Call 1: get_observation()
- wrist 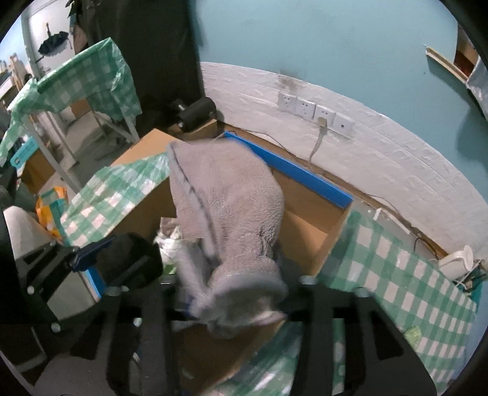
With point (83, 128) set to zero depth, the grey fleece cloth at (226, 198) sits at -134.5 centimetres.
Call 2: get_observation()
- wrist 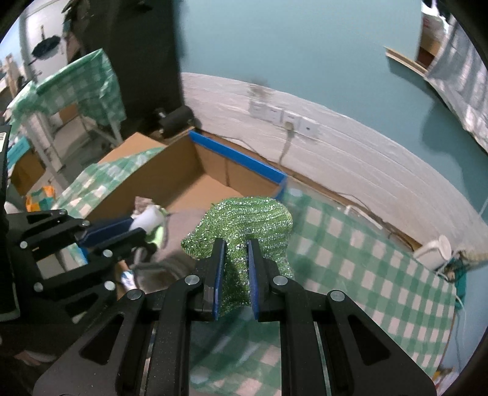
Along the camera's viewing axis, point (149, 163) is 31.9 centimetres out.
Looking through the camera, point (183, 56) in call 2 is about 80.7 centimetres away.
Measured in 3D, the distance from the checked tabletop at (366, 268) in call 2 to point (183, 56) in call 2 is 120.4 centimetres.
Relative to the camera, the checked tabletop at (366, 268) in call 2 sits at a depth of 29.2 centimetres.
